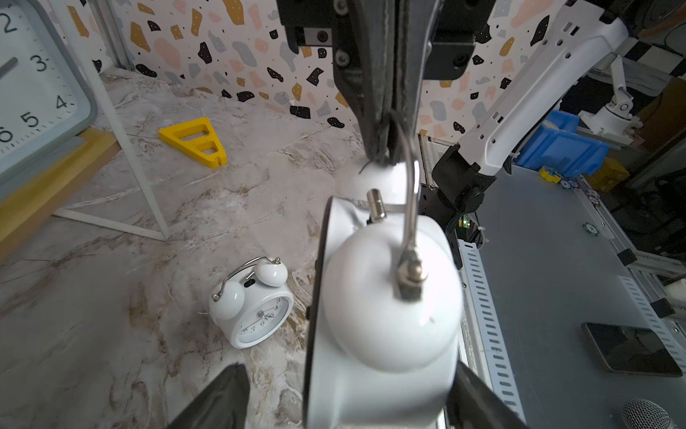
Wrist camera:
range the point at (178, 380) to the point at (84, 351) (centimetres) = 10.6
real distance the point at (243, 45) to the point at (299, 272) (centimetres) = 52.8
the point at (45, 420) distance from viewpoint (centimetres) = 24.2
extra depth of the point at (243, 45) over the point at (299, 272) (centimetres) = 22.9
farther of the point at (84, 351) and the point at (301, 7) = point at (84, 351)
which nearer the point at (457, 371) vs the point at (178, 380) = point at (457, 371)
